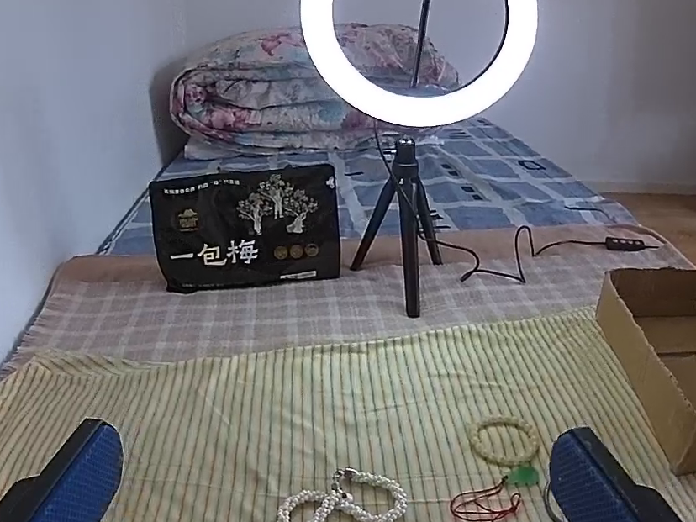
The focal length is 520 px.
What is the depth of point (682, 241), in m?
1.520
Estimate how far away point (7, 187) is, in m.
0.552
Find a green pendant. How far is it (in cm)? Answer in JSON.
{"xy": [524, 477], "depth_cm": 37.2}
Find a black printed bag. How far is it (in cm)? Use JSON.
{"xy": [245, 238], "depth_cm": 64.2}
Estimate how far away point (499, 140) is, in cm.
143.2
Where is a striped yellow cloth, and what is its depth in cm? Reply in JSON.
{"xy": [203, 423], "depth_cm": 44.2}
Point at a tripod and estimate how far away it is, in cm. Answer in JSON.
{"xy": [408, 205], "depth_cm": 59.6}
